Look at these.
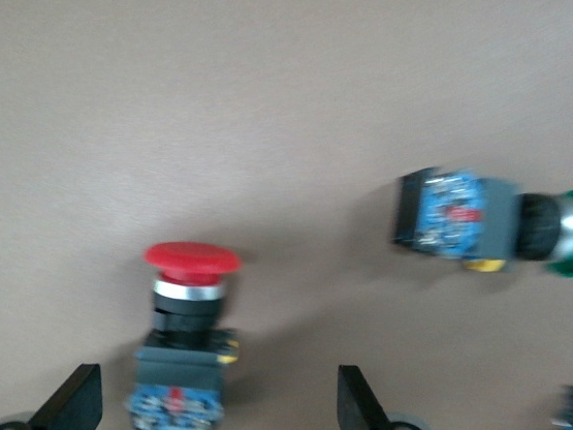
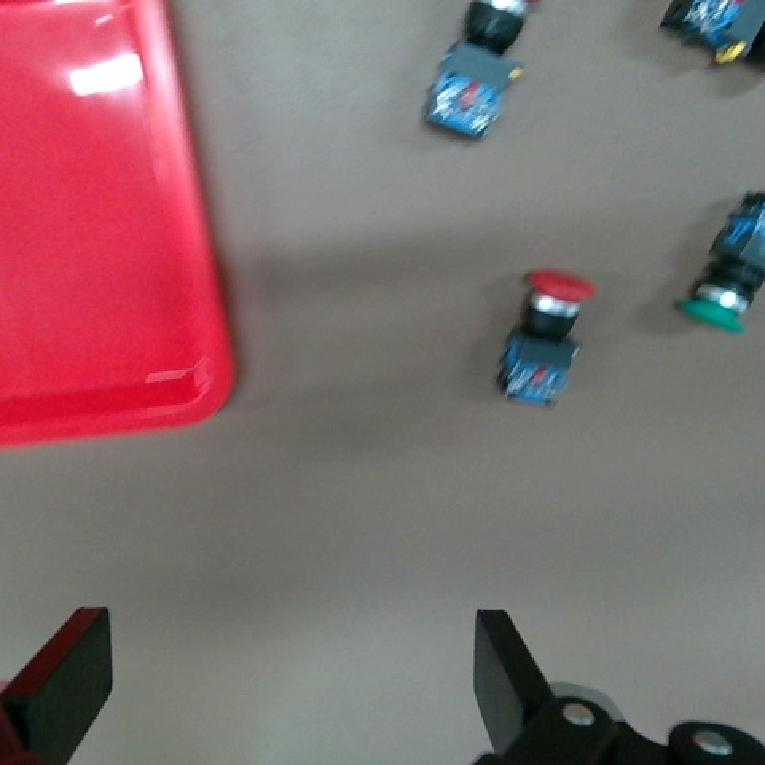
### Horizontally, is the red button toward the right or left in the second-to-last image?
left

